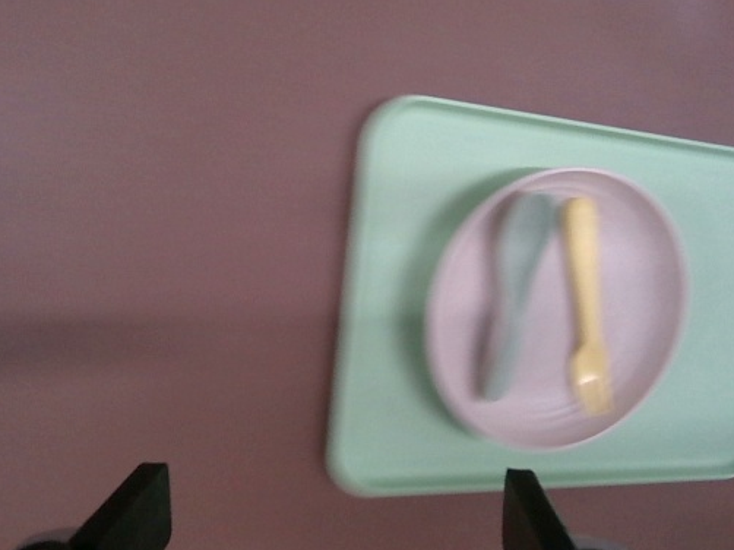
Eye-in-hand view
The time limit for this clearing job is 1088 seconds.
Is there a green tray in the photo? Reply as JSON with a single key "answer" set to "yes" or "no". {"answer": "yes"}
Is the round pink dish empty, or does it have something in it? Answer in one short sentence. The pink dish has a fork and another utensil in it.
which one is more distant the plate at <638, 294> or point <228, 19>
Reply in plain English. That's the plate at <638, 294>.
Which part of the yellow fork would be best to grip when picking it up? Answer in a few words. By its handle
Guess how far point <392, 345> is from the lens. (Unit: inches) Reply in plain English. Roughly 14.8 inches from the viewpoint.
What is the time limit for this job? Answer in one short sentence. The time limit is 1088 seconds.
